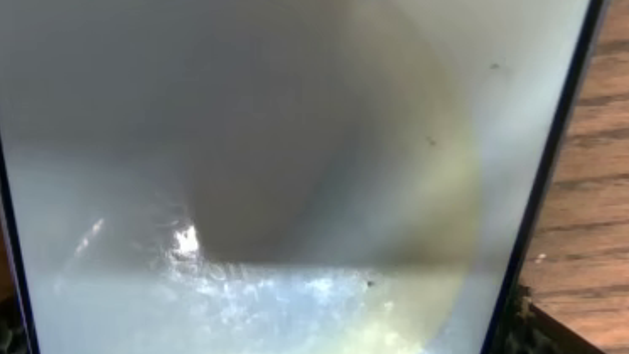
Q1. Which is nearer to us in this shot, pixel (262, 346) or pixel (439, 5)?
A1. pixel (439, 5)

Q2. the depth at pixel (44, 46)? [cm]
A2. 6.3 centimetres

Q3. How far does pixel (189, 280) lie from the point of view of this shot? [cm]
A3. 8.2 centimetres

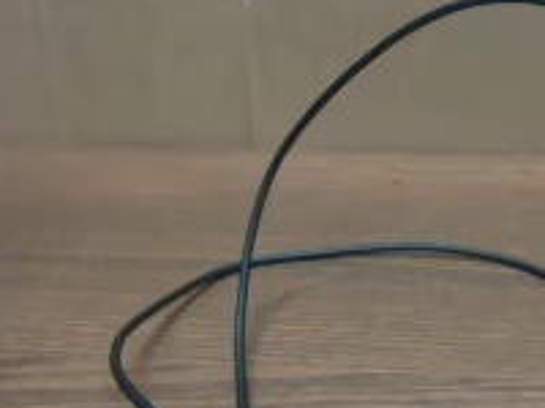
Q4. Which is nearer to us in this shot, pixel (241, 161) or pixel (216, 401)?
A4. pixel (216, 401)

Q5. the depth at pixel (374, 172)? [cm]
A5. 61.1 centimetres

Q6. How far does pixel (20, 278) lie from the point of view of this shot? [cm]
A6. 52.5 centimetres

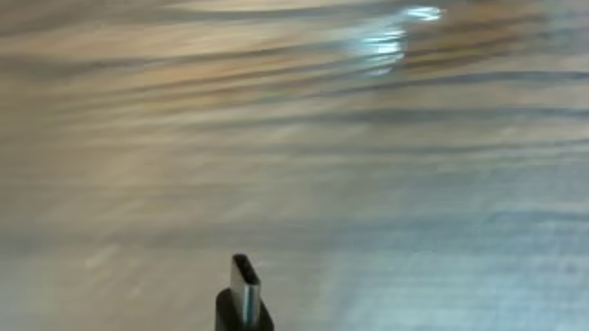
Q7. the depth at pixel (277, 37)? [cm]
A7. 17.7 centimetres

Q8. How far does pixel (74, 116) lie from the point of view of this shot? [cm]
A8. 20.5 centimetres

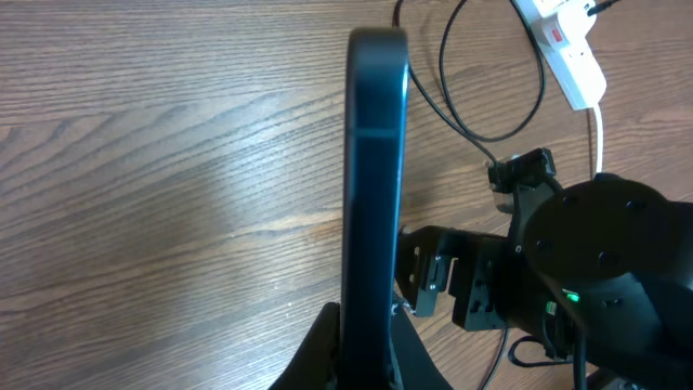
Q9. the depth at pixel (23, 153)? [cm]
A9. 26.3 centimetres

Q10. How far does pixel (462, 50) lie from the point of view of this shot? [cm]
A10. 43.6 centimetres

